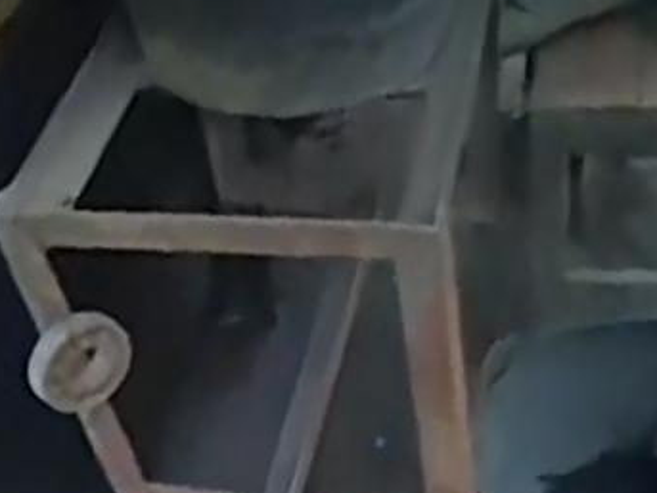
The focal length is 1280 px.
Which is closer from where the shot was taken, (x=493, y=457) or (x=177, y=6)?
(x=177, y=6)

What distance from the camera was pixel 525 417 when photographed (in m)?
1.49

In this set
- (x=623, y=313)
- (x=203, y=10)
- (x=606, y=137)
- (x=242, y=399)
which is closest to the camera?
(x=203, y=10)

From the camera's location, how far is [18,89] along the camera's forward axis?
1.19m

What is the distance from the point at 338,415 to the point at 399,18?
608mm

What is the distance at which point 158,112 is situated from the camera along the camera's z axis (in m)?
1.58

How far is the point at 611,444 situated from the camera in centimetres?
149.0

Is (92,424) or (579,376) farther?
(579,376)

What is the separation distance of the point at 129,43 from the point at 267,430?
71.6cm

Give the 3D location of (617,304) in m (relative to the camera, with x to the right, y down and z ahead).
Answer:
(0.353, 0.070, 1.543)

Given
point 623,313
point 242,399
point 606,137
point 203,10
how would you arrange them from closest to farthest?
point 203,10, point 606,137, point 623,313, point 242,399

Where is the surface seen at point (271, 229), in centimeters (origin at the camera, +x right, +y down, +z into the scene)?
(-4.5, -1.3, 100.4)

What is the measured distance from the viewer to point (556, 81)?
155.9 centimetres

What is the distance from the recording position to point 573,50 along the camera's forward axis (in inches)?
60.47

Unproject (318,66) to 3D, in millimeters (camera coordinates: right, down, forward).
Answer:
(-8, -159, 1134)

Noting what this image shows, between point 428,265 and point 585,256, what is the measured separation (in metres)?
0.90

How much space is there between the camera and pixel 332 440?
5.268 feet

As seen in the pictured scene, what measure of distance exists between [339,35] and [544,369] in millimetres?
527

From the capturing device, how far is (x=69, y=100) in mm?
1164

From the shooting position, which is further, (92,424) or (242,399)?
(242,399)

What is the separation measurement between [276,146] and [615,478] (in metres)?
0.59

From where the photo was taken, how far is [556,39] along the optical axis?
4.984 ft

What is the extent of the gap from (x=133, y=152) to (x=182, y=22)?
49.3 cm
